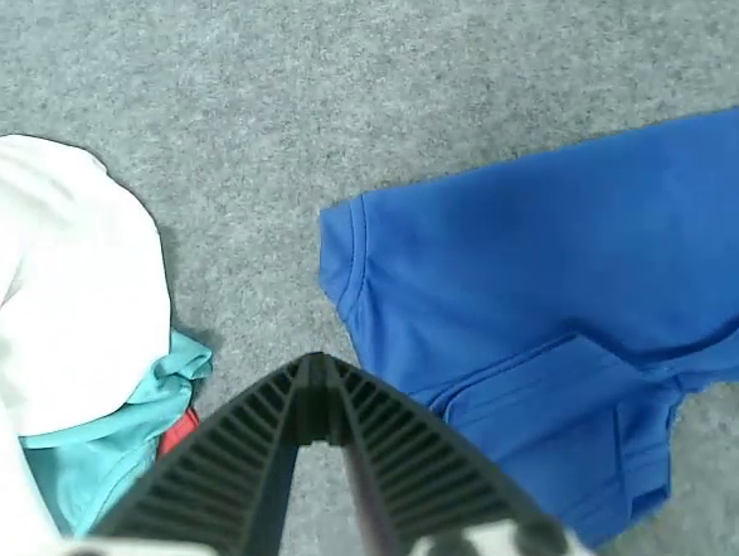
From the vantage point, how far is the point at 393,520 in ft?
0.269

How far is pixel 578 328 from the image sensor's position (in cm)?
29.4

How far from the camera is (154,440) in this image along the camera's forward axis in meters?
0.304

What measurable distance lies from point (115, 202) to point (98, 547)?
30.1 centimetres

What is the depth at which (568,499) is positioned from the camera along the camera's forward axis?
0.284 m

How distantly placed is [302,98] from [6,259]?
18.9cm

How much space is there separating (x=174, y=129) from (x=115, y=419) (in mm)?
177

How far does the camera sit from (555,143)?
324 mm

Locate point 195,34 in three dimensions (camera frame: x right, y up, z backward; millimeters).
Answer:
(-113, 158, -368)

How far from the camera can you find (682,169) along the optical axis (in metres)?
0.310

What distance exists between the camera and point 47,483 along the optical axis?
30.1 centimetres

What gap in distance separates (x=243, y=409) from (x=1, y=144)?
1.089 ft

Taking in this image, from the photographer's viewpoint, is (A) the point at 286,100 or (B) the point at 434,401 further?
(A) the point at 286,100

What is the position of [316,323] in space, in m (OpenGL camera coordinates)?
(-0.030, -0.026, -0.319)

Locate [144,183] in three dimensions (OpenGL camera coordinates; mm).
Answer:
(-138, 58, -347)

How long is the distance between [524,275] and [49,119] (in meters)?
0.314

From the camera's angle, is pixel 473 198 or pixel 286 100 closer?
pixel 473 198

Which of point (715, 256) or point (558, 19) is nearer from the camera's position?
point (715, 256)

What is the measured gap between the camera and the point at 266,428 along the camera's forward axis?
104 millimetres

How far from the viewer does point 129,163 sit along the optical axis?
35.1 cm

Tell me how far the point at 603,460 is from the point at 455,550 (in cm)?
24.2
